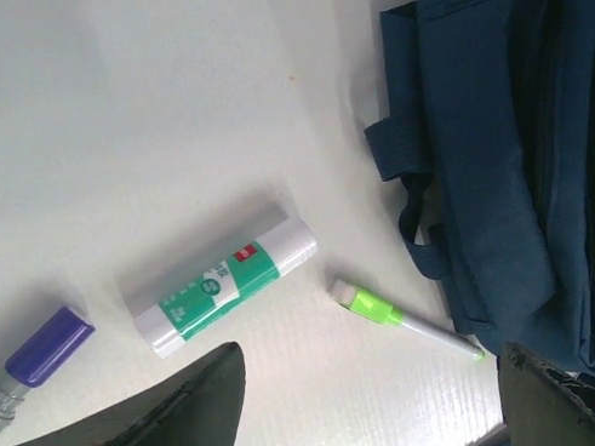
| approach-axis distance from the gripper tips to the backpack at pixel 587,182 | 10.6 cm |
| approach-axis distance from the gripper tips to the purple cap at pixel 51,346 | 2.4 cm |
| approach-axis distance from the gripper tips to the bright green cap at pixel 405,321 | 8.6 cm |
| L/R offset from the fingertips to the backpack at pixel 587,182 | right by 9.7 cm |
| lateral correction for the purple cap at pixel 51,346 | left |
| the bright green cap at pixel 405,321 horizontal side vs hand | right |
